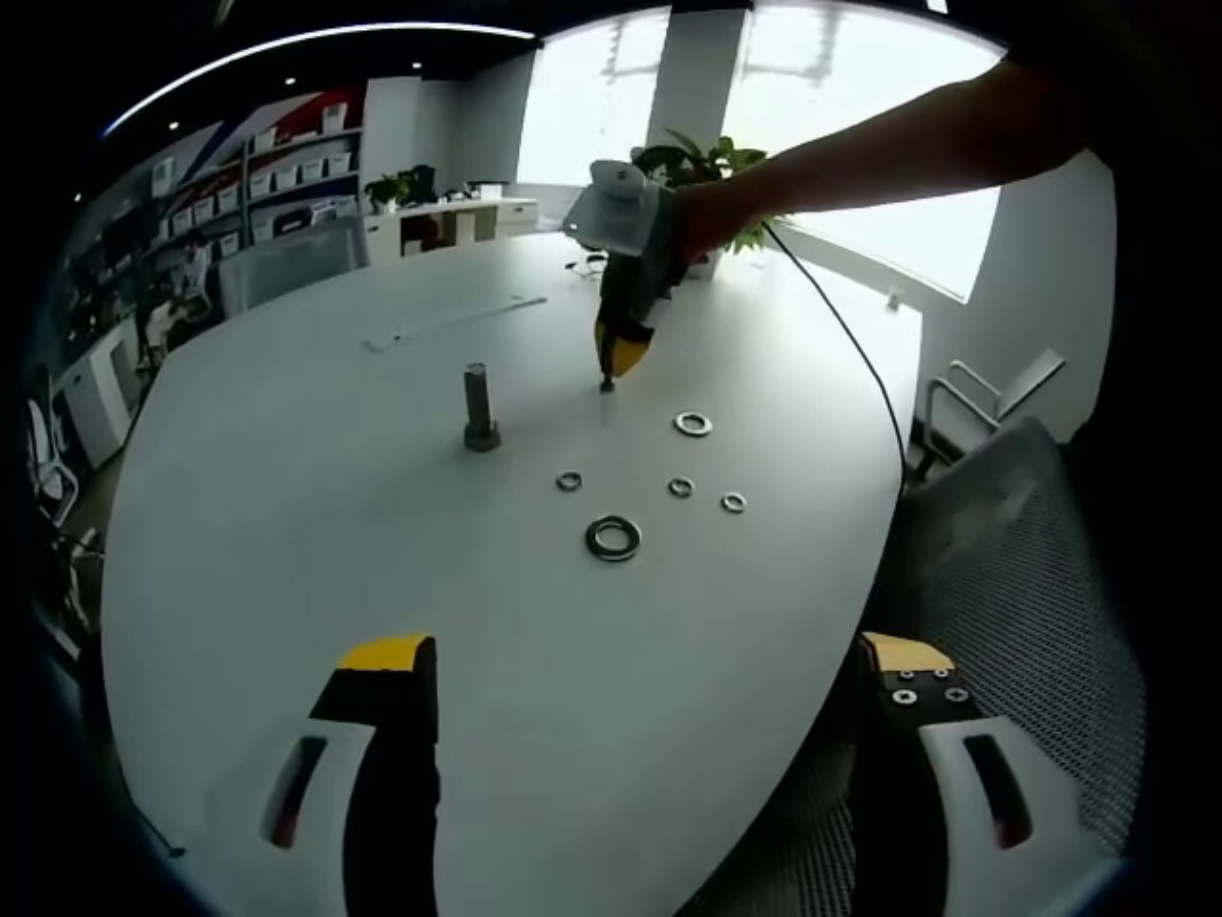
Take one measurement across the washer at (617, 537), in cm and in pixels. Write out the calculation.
Actual size ≈ 3.6 cm
Opposite edges: (585, 537), (640, 537)
Apparent size = 640 - 585 = 55 px
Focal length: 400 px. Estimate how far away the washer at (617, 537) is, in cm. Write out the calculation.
Distance = focal length × actual size / apparent size = 400 × 3.6 / 55 = 26.2 cm
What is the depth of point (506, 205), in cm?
273.1
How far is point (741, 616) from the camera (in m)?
0.225
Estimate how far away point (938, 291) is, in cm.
162.6
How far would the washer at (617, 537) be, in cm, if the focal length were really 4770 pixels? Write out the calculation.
Distance = focal length × actual size / apparent size = 4770 × 3.6 / 55 = 312.2 cm
